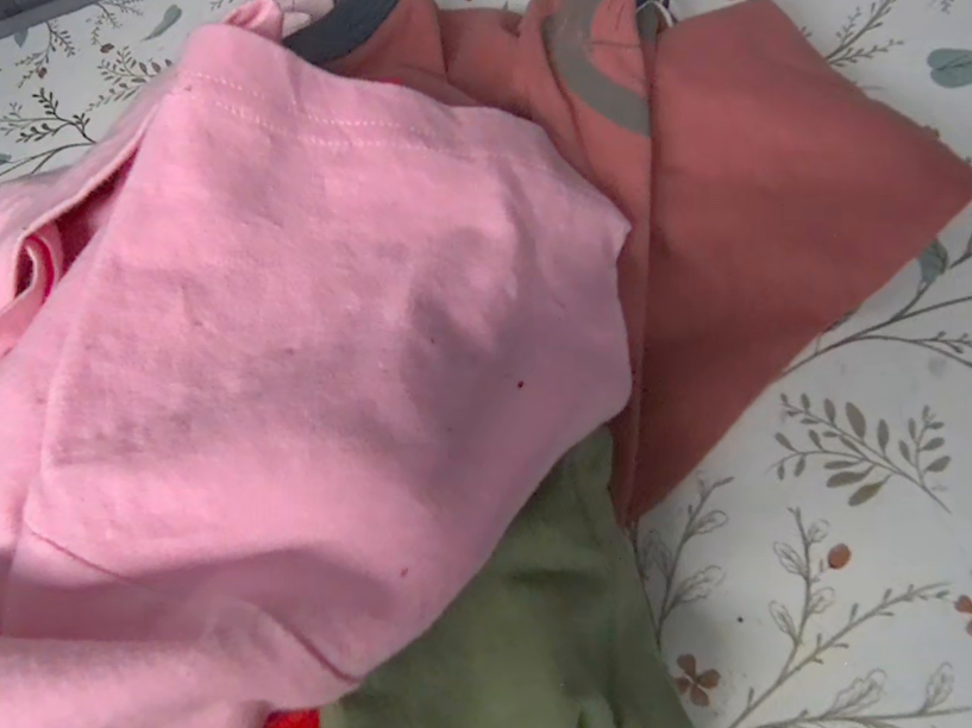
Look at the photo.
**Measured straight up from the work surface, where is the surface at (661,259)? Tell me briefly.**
It's 1.0 inches up.

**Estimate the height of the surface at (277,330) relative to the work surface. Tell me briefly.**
It's 4.4 inches up.

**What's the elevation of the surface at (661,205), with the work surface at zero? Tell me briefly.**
Its height is 1.3 inches.

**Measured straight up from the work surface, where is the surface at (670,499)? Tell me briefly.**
Its height is 0.0 inches.

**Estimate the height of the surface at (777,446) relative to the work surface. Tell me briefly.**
It's 0.0 inches up.

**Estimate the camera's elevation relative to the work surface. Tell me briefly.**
The camera is at 11.0 inches.

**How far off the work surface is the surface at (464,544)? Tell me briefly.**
It's 4.5 inches up.

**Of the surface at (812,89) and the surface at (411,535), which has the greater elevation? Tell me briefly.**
The surface at (411,535) is higher.

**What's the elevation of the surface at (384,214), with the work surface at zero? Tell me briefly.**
It's 3.9 inches up.

